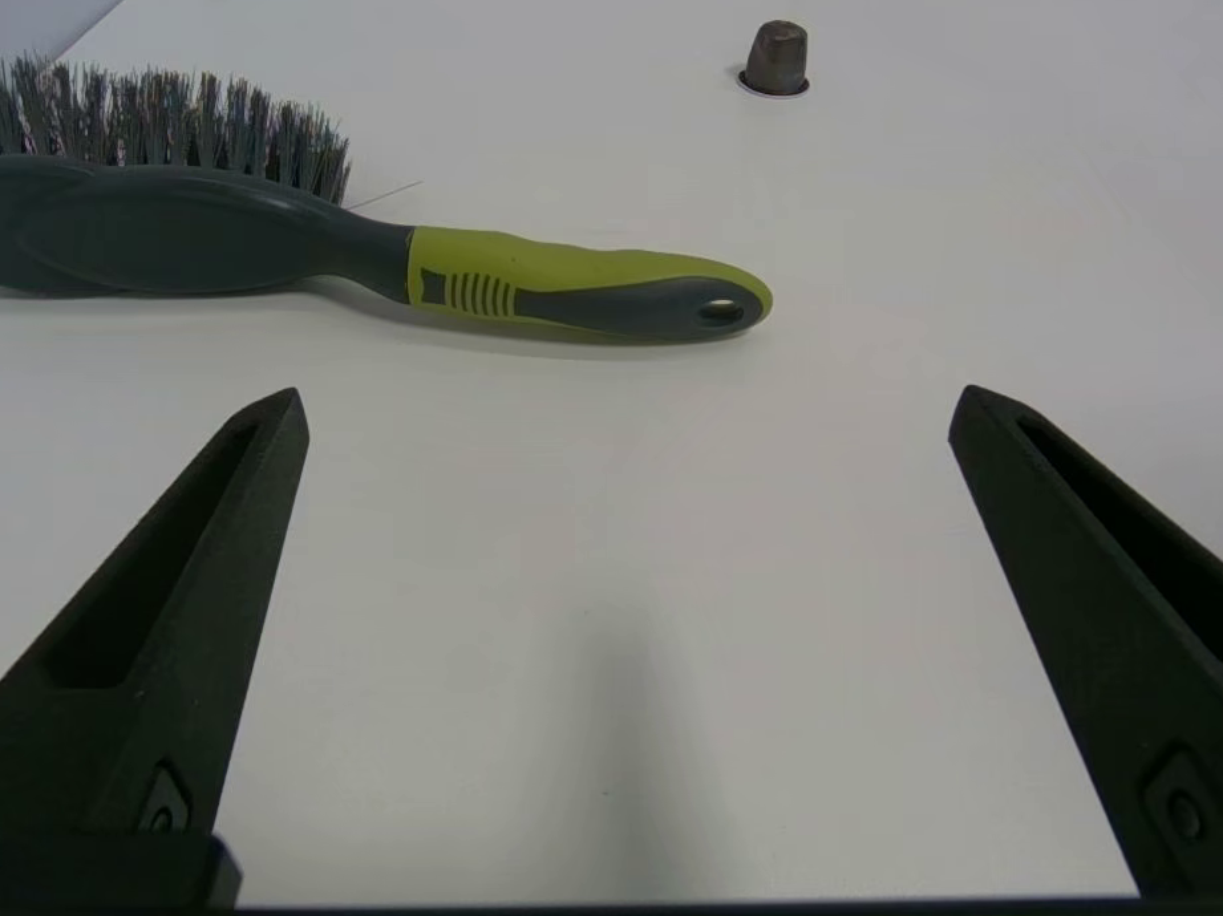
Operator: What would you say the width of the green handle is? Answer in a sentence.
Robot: The true width of the green handle is 1.0 inches.
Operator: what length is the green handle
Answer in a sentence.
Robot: The overall length of the green handle works out to 4.5 inches.
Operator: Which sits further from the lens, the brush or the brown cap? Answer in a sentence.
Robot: Given the brown cap and the brush, the farther one from the lens is the brown cap.
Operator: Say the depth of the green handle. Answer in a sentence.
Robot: From the viewpoint of this photo, the green handle is 10.4 inches away.
